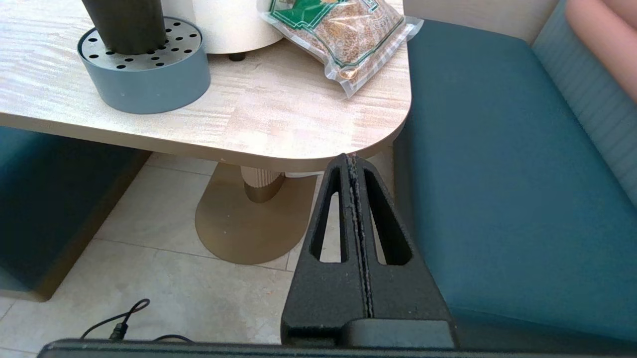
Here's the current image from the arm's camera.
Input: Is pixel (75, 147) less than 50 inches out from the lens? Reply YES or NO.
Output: YES
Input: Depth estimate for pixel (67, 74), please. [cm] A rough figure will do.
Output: 35 centimeters
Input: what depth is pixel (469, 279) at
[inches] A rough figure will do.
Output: 22 inches
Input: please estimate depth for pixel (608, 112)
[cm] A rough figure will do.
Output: 83 centimeters
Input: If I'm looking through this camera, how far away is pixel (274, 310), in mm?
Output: 873 millimeters
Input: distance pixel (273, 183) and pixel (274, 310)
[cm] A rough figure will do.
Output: 40 centimeters
